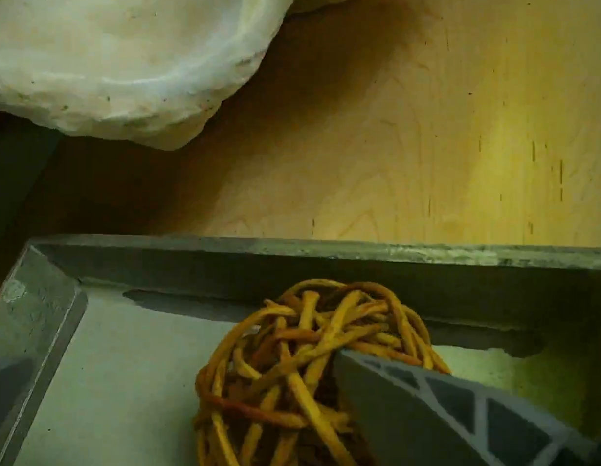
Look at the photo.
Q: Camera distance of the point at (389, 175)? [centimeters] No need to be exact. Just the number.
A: 25
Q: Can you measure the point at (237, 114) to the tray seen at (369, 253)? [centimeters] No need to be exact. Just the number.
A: 18
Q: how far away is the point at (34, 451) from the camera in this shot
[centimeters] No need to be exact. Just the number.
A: 22
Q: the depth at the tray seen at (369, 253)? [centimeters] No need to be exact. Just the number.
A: 17
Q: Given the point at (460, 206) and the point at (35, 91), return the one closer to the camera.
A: point at (35, 91)
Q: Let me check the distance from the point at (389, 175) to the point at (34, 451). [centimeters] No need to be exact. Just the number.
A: 23
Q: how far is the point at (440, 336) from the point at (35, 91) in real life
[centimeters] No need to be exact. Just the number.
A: 18
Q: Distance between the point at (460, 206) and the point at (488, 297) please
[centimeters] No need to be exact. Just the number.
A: 7
